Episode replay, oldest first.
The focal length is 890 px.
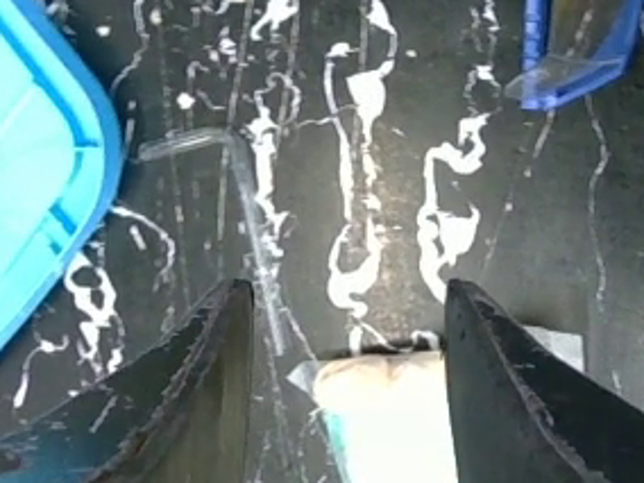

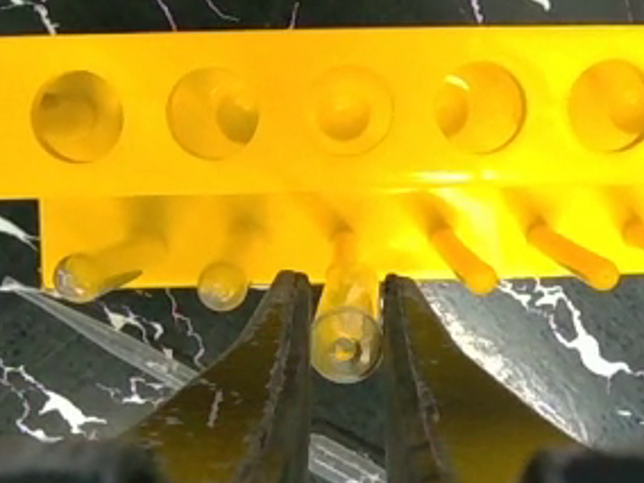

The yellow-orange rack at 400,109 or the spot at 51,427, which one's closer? The yellow-orange rack at 400,109 is closer to the camera.
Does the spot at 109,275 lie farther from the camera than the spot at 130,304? No
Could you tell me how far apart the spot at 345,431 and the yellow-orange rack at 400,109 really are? Somewhere around 0.142 m.
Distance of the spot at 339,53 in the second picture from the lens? 0.207 m.
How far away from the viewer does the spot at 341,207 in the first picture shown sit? 0.346 m or so.
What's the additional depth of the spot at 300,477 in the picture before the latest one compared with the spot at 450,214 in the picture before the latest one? 0.051 m, approximately.
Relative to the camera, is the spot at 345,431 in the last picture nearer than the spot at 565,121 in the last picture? No
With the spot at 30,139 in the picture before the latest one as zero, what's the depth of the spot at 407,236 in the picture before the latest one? Estimated -0.053 m.
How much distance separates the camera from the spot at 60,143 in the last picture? Estimated at 0.215 m.
